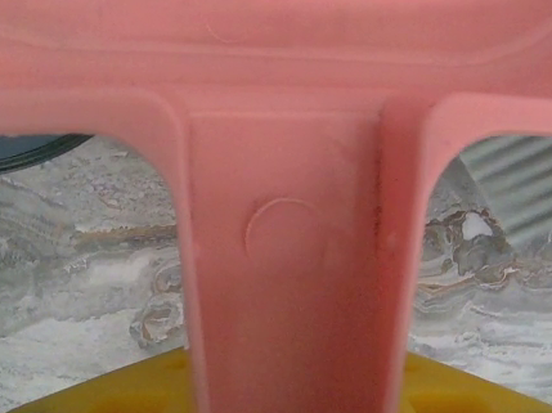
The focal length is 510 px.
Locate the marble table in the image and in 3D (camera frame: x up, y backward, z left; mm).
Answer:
(4,293), at (-48, -279, 149)

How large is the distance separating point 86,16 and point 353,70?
0.142ft

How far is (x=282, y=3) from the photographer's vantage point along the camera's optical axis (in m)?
0.078

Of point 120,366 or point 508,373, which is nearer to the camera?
point 120,366

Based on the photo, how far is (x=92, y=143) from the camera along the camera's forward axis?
298mm

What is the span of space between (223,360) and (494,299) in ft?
1.027

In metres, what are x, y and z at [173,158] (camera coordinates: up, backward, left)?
(0.005, -0.049, 0.010)

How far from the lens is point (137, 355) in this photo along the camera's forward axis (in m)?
0.287

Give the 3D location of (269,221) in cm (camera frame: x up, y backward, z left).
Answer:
(-0.2, -5.5, 0.1)

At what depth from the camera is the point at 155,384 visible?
0.072 meters

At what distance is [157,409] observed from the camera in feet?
0.228

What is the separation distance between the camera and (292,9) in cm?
7.9

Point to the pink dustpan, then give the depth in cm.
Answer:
(274, 23), 7.9 cm

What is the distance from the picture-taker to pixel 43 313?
11.08 inches

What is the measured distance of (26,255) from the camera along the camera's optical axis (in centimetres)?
28.4

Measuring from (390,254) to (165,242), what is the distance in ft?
0.840

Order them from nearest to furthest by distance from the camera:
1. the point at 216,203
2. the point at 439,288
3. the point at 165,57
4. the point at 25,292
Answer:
the point at 216,203 → the point at 165,57 → the point at 25,292 → the point at 439,288

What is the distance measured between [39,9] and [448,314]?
0.995 ft

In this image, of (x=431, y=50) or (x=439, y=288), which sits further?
(x=439, y=288)
